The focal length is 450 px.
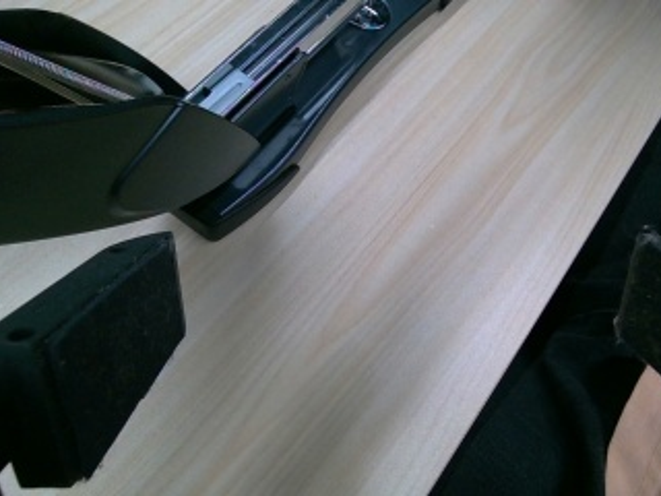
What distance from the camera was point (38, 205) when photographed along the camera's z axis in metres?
0.104

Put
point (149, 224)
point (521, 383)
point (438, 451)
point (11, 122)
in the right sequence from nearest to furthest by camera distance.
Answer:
point (11, 122), point (438, 451), point (149, 224), point (521, 383)

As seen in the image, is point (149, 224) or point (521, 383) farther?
point (521, 383)

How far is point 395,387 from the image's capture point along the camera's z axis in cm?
18.2

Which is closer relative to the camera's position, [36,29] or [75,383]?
[75,383]

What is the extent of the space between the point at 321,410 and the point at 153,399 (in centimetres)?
6.3

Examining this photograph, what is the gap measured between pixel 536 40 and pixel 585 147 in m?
0.072

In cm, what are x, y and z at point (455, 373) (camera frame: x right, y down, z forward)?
(5.3, 5.3, 18.5)

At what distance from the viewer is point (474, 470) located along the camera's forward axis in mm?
188

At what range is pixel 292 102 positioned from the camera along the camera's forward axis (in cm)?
20.1

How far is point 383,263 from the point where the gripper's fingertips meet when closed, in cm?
8.8

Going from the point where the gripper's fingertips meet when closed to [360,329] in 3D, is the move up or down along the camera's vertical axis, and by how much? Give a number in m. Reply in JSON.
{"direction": "down", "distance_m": 0.032}

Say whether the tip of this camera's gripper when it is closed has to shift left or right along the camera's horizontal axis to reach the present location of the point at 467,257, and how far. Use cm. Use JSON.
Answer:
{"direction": "right", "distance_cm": 4.4}

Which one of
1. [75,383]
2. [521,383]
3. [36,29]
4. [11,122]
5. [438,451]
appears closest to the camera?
[75,383]

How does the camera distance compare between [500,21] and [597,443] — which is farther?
[500,21]

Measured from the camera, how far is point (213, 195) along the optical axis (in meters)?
0.190

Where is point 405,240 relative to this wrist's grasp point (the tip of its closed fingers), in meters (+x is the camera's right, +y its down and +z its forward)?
(0.015, -0.005, 0.092)

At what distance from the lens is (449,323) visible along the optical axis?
0.191 m

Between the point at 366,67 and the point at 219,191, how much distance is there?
9.6cm

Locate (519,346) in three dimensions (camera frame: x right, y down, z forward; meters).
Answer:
(0.083, 0.043, 0.190)

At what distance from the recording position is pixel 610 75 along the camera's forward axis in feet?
0.797

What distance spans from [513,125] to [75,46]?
193 millimetres

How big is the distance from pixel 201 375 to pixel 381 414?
0.072 m

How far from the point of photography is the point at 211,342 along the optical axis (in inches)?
7.24

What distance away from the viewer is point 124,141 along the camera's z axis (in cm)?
11.1

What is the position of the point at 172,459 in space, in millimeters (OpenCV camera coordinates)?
(-58, 78, 169)

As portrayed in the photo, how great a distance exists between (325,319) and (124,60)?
0.116 meters
